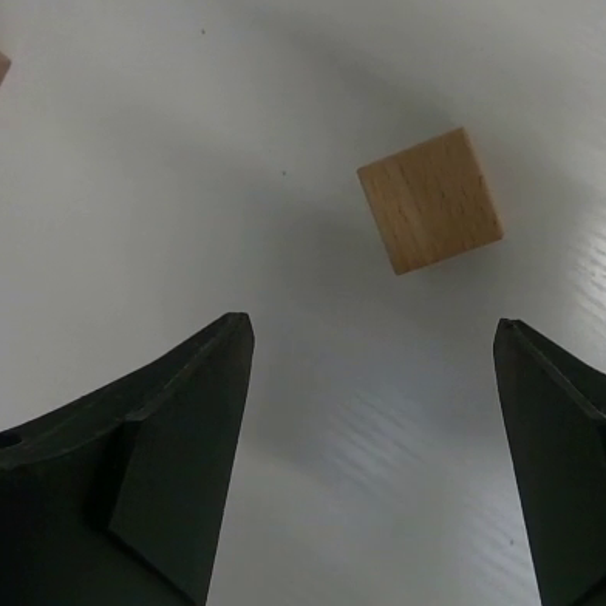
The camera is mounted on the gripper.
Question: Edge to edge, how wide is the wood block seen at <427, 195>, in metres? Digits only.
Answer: 0.03

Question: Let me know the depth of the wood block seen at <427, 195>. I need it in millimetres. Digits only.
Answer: 157

